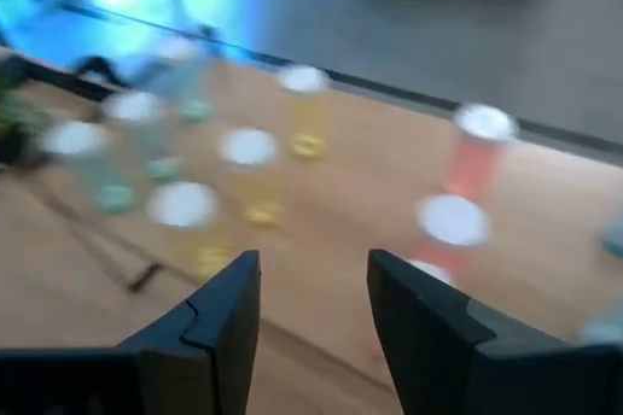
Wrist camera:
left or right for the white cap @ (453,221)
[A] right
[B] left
A
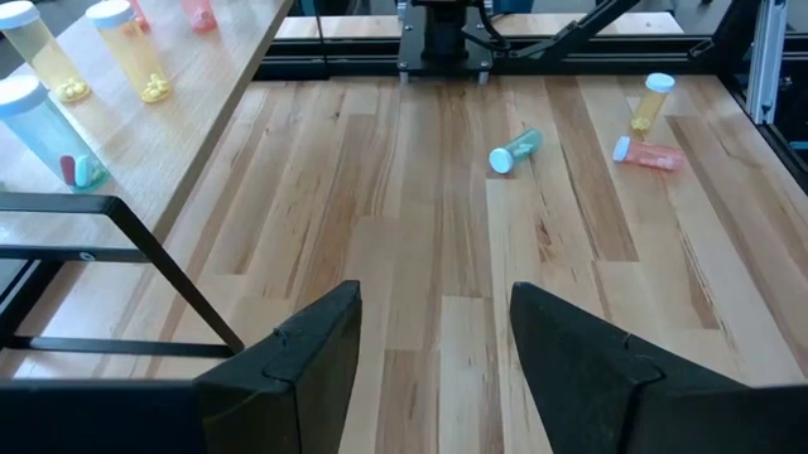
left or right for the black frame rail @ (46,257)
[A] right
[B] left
B
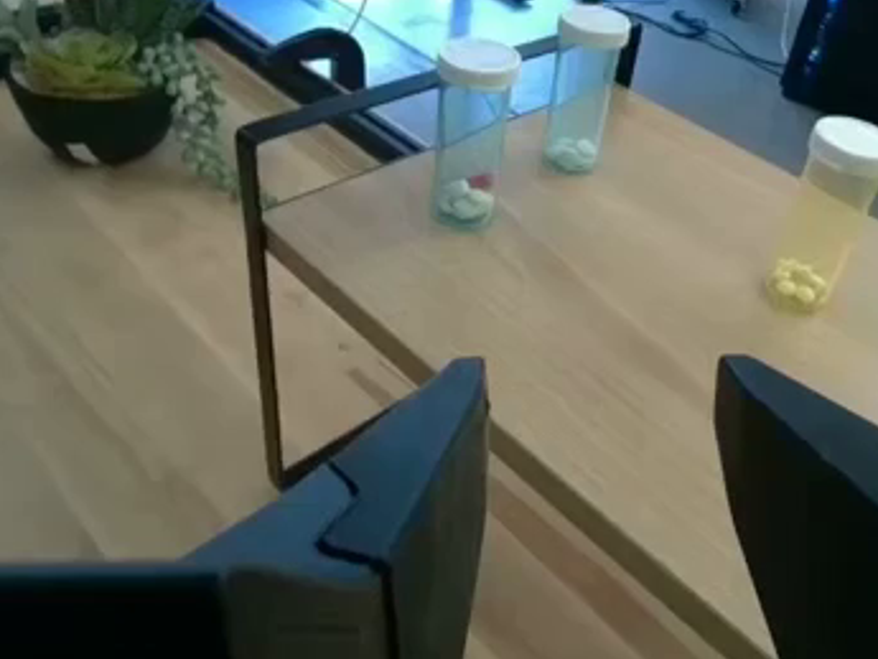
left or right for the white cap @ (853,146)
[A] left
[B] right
B
